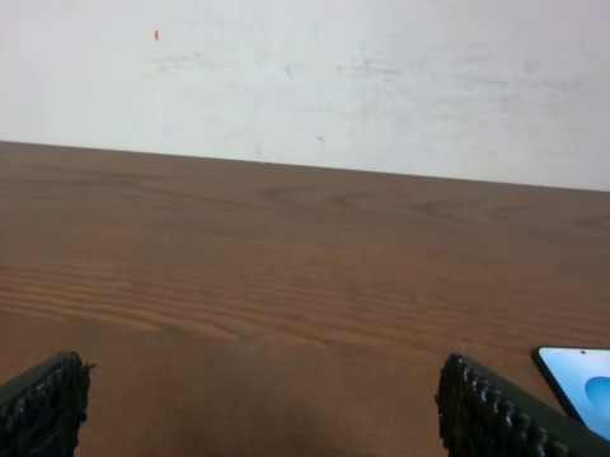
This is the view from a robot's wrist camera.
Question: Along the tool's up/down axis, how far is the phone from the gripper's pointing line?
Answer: down: 15.9 centimetres

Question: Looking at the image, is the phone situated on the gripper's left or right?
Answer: right

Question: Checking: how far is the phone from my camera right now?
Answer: 28.9 centimetres

